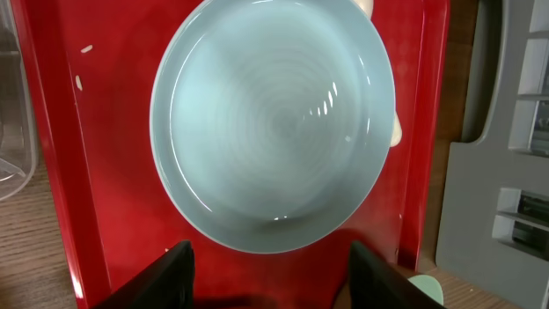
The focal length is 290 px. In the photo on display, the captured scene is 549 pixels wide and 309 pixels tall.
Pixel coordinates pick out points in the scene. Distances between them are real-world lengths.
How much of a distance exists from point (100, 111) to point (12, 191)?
0.060 m

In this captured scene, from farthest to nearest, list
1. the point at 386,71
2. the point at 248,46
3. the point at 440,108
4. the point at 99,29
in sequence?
the point at 440,108
the point at 386,71
the point at 248,46
the point at 99,29

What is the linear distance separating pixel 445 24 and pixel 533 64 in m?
0.084

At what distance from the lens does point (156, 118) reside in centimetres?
15.7

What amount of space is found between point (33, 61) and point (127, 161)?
0.065 meters

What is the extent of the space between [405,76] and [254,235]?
19.2 cm

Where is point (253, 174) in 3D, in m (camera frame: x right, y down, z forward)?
(-0.015, 0.014, 0.204)

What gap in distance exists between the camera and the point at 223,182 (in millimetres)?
194

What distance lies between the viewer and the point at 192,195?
0.183 meters

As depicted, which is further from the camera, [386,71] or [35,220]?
[386,71]

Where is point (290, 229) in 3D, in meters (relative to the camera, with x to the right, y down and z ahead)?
(0.013, 0.058, 0.220)

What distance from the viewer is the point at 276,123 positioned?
0.204 metres

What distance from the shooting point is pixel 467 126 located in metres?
0.310

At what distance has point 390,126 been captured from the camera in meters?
0.233

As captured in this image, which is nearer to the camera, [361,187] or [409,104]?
[361,187]

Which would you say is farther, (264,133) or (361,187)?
(361,187)

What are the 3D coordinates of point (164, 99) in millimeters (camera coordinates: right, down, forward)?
(-63, -31, 161)

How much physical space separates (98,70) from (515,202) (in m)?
0.363

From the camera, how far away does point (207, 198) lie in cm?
19.0

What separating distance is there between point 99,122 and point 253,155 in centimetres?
9.5

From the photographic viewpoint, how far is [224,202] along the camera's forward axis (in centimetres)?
19.7

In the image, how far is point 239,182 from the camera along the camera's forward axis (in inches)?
7.88

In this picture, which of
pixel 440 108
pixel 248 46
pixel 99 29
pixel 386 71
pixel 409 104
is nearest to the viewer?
pixel 99 29
